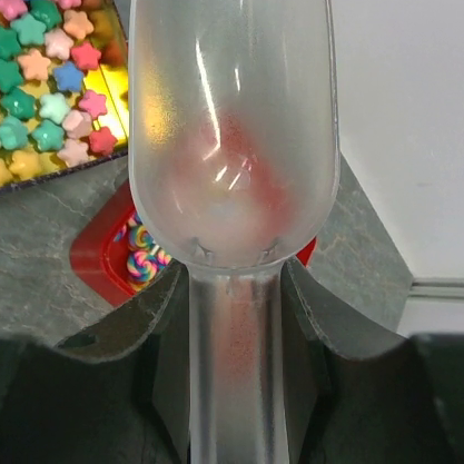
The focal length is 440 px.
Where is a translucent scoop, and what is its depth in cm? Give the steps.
Pixel: (233, 97)
Edges: (132, 196), (335, 196)
Span in pixels = 335 - 132 = 203 px
True span ~ 5.9 cm
Distance from the camera = focal length * true span / span in pixels = 440 * 5.9 / 203 = 12.8 cm
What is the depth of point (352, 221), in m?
0.621
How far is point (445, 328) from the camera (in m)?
0.670
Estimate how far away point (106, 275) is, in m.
0.303
